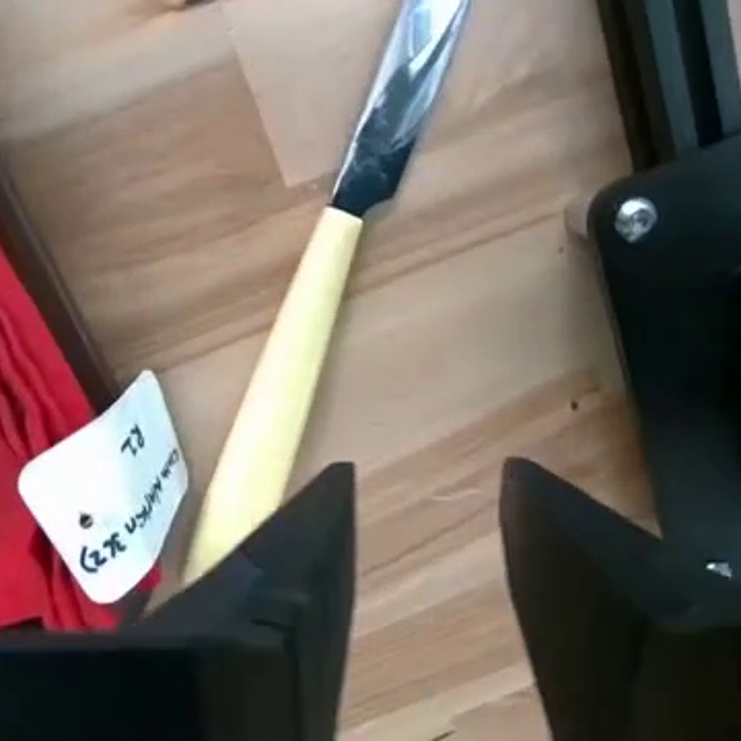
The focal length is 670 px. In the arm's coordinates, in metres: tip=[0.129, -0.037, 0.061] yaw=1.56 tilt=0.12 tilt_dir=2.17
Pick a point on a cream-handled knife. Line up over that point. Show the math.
Cream-handled knife: pixel (289, 353)
Where the gripper would land: (374, 366)
Error right in the picture ≈ -0.022 m
Error up in the picture ≈ 0.007 m
Picture right, in the arm's axes = (cos(yaw), sin(yaw)) = (cos(1.56), sin(1.56)) = (0.011, 1.000)
Picture up, in the arm's axes = (-sin(yaw), cos(yaw)) = (-1.000, 0.011)
Move = error right × picture right + error up × picture up = -0.022 × (0.011, 1.000) + 0.007 × (-1.000, 0.011) = (-0.007, -0.022) m
Goal = tip + move = (0.129, -0.037) + (-0.007, -0.022) = (0.122, -0.059) m
Length of the move = √((-0.007)² + (-0.022)²) = 0.023 m
Lined up to begin with (within 0.02 m)? 0.023 ≥ 0.02, so no
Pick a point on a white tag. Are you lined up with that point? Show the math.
White tag: pixel (110, 505)
Where the gripper would land: (374, 366)
Error right in the picture ≈ -0.060 m
Error up in the picture ≈ -0.018 m
Picture right, in the arm's axes = (cos(yaw), sin(yaw)) = (cos(1.56), sin(1.56)) = (0.011, 1.000)
Picture up, in the arm's axes = (-sin(yaw), cos(yaw)) = (-1.000, 0.011)
Move = error right × picture right + error up × picture up = -0.060 × (0.011, 1.000) + (-0.018) × (-1.000, 0.011) = (0.017, -0.060) m
Goal = tip + move = (0.129, -0.037) + (0.017, -0.060) = (0.146, -0.097) m
Length of the move = √(0.017² + (-0.060)²) = 0.062 m
Lined up (within 0.02 m)? 0.062 ≥ 0.02, so no
